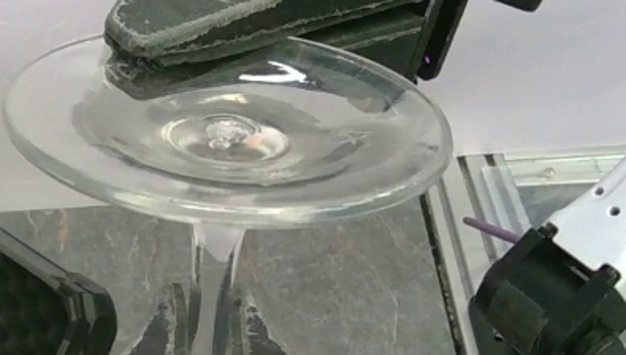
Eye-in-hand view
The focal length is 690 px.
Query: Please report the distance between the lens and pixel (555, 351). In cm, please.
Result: 43.2 cm
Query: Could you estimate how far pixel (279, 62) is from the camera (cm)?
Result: 13.3 cm
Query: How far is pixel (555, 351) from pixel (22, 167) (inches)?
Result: 23.3 in
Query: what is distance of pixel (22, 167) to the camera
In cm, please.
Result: 75.6 cm
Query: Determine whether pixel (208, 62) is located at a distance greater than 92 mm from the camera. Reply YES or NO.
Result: YES
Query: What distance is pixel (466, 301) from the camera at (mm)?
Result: 617 mm
